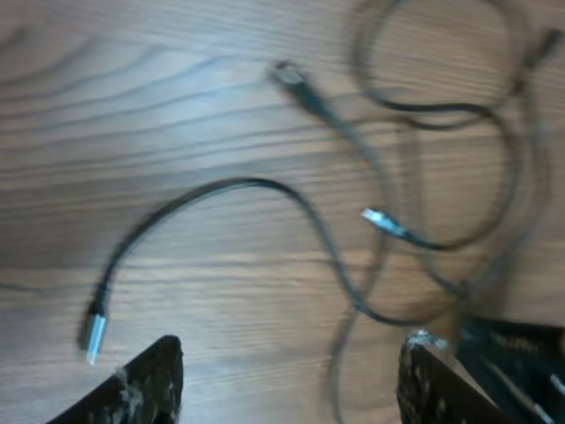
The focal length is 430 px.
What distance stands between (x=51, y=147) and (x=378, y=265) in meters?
0.232

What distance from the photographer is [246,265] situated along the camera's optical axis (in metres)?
0.283

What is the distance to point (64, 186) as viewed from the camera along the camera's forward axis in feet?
0.758

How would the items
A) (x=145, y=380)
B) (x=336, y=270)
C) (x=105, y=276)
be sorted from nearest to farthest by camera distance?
1. (x=145, y=380)
2. (x=105, y=276)
3. (x=336, y=270)

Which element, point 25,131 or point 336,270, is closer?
point 25,131

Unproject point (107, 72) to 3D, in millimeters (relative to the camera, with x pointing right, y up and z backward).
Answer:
(-92, 74, -227)

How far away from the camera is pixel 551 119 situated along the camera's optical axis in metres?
0.370

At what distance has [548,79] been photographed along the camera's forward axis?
1.172ft

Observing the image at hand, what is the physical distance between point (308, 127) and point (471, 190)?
162 millimetres

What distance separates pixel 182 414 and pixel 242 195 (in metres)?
0.154

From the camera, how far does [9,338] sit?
237 millimetres

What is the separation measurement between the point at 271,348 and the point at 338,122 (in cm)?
16.6

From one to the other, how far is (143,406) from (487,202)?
1.146 ft

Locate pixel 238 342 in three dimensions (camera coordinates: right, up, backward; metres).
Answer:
(-0.030, -0.089, -0.293)

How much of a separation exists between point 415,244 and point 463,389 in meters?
0.278

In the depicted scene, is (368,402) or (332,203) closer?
(332,203)

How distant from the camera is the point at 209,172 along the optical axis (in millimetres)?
260

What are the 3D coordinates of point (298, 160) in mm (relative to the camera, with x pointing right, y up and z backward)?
(11, 34, -281)

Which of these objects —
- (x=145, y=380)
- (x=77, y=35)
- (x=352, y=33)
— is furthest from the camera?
(x=352, y=33)

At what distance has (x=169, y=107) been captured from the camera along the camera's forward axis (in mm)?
242

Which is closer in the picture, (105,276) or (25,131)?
(25,131)

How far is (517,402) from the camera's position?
27.3 centimetres

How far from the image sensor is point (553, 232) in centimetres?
40.5
